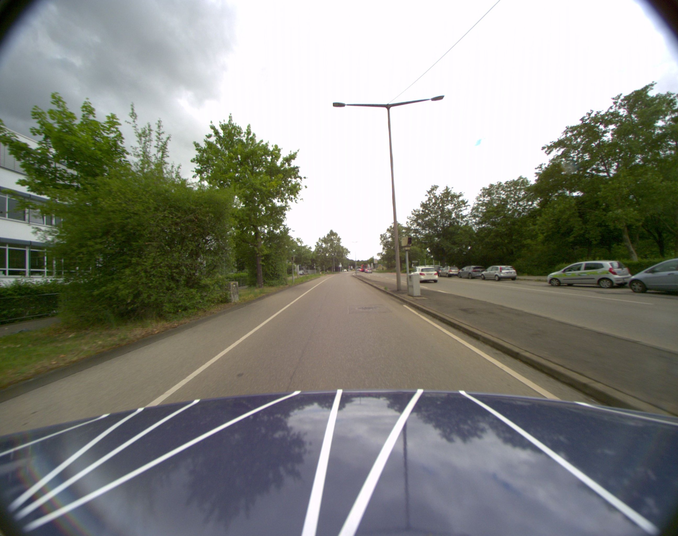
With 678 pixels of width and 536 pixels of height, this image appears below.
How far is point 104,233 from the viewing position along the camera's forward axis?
5.64 metres

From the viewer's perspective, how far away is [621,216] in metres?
22.3

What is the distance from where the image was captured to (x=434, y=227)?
4380cm

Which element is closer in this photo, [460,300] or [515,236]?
[460,300]

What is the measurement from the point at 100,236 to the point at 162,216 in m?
1.36

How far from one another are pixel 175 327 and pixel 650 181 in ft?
125

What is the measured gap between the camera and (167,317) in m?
6.84

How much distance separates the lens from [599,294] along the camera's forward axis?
12.7m

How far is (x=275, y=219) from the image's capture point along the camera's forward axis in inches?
808

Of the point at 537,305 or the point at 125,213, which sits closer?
the point at 125,213

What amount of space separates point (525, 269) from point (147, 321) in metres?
38.7

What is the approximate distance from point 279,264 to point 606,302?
1958 cm

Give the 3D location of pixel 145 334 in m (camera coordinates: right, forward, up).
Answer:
(-4.99, 6.11, -1.65)

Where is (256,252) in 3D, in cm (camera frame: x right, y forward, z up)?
(-648, 1844, 137)

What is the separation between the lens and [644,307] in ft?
28.6

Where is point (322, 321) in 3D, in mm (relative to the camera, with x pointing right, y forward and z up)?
(-564, 7727, -1635)

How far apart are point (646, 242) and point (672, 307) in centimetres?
5130

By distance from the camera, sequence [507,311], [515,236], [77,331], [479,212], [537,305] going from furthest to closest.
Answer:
[515,236], [479,212], [537,305], [507,311], [77,331]

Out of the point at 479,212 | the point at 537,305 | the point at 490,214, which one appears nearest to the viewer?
the point at 537,305

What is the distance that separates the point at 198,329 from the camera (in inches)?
282

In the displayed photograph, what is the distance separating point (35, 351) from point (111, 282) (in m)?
2.37

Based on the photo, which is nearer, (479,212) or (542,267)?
(542,267)

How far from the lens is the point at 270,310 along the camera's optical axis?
10.3 metres
